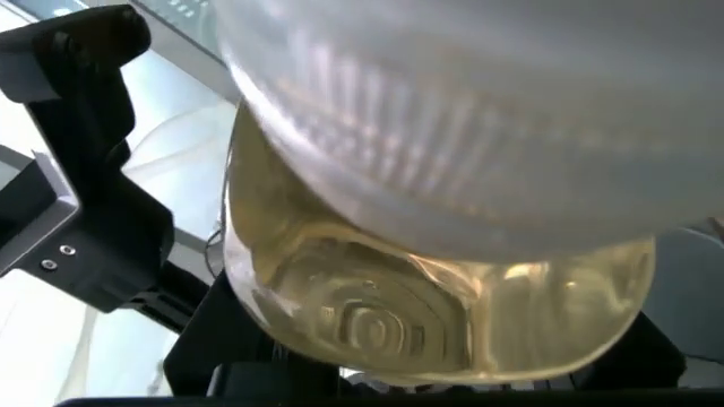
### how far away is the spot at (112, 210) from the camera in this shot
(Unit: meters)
About 0.156 m from the camera.

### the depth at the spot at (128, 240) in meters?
Looks like 0.162 m.

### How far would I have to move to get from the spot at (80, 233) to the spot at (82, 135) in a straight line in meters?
About 0.043 m, straight-line.

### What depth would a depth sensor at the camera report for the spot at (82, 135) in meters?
Its depth is about 0.136 m.

